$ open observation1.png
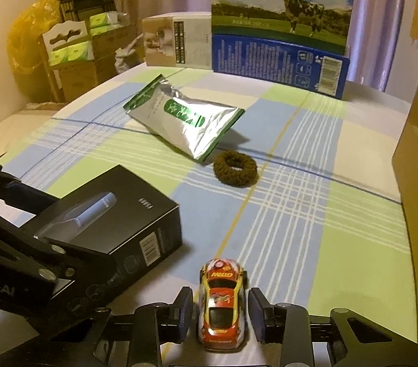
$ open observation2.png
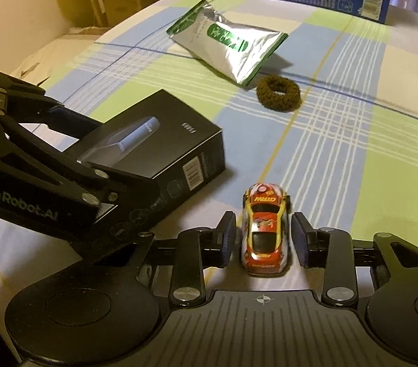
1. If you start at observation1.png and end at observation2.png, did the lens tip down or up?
Down
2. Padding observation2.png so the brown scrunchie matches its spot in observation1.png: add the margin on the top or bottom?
Top
